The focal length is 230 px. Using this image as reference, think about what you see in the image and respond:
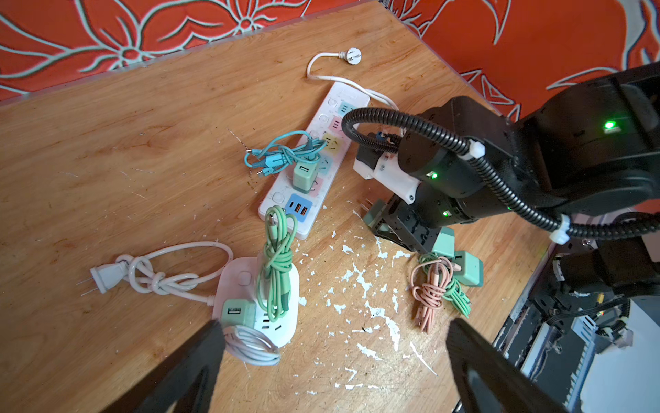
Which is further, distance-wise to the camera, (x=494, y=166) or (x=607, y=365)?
(x=607, y=365)

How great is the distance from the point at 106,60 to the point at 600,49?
949 mm

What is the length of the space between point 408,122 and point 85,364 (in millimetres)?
403

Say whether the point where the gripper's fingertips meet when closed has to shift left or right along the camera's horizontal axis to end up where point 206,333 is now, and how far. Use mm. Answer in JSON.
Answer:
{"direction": "left", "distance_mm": 46}

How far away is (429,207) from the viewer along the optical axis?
0.27 meters

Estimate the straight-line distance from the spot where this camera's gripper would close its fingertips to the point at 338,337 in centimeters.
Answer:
25.3

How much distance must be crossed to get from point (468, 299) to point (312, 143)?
0.32 m

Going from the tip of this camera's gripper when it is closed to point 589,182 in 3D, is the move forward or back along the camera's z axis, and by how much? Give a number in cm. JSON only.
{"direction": "forward", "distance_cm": 6.1}

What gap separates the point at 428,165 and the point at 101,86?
530 mm

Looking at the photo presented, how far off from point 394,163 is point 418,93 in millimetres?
358

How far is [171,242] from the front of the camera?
31.7cm

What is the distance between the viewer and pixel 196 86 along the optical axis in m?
0.43

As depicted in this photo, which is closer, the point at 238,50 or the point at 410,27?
the point at 238,50

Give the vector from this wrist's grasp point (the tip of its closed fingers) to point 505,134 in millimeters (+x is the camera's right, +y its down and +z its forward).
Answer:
(134, -98, 87)

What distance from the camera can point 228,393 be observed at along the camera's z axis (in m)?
0.27

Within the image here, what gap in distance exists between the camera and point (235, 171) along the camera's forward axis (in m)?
0.38

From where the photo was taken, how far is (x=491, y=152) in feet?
0.55

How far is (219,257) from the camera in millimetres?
321

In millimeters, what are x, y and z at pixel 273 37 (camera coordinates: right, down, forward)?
(-140, -341, 525)

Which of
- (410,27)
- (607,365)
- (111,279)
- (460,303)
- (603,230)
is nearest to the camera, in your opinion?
(603,230)

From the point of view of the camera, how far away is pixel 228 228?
1.115 feet

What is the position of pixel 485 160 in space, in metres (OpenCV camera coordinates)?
(0.107, -0.025, 0.165)

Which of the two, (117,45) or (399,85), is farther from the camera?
(399,85)

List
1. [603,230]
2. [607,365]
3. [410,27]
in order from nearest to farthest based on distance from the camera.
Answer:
1. [603,230]
2. [607,365]
3. [410,27]

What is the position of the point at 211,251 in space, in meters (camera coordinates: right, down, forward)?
(-0.173, 0.069, 0.323)

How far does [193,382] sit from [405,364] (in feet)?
1.04

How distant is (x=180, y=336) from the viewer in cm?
27.9
